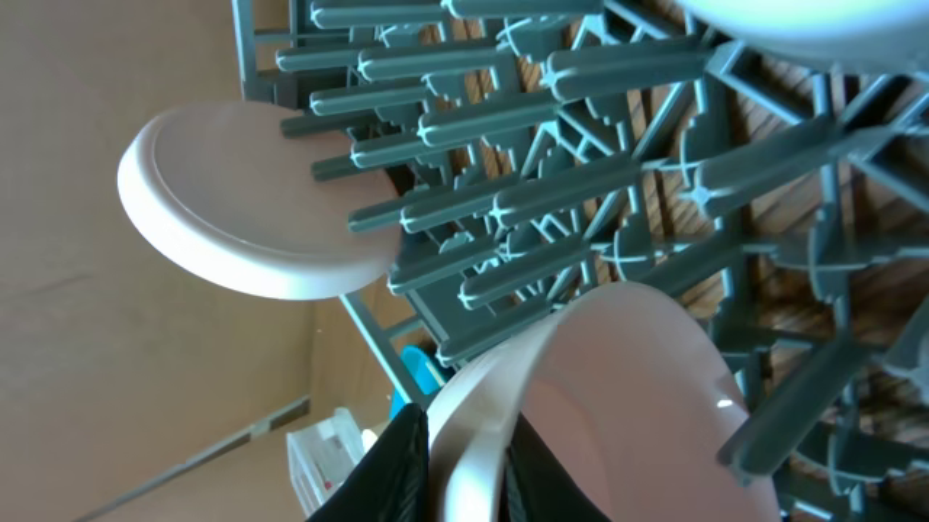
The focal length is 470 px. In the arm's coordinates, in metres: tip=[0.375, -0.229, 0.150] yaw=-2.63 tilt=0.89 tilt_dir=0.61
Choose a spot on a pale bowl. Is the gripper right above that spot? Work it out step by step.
Pale bowl: pixel (624, 379)
Where the gripper would land: (770, 230)
Gap right in the image ≈ -0.001 m
Gap up in the image ≈ -0.026 m
Image right, in the arm's axes = (cos(yaw), sin(yaw)) = (cos(-2.63), sin(-2.63)) = (-0.872, -0.490)
Image up, in the arm's axes = (-sin(yaw), cos(yaw)) = (0.490, -0.872)
Move = gap right * image right + gap up * image up = -0.001 * (-0.872, -0.490) + (-0.026) * (0.490, -0.872) = (-0.012, 0.023) m
Goal = tip + move = (0.375, -0.229) + (-0.012, 0.023) = (0.363, -0.206) m
Length of the move = sqrt((-0.012)^2 + 0.023^2) = 0.026 m
Lined up (within 0.02 m)? 0.026 >= 0.02, so no
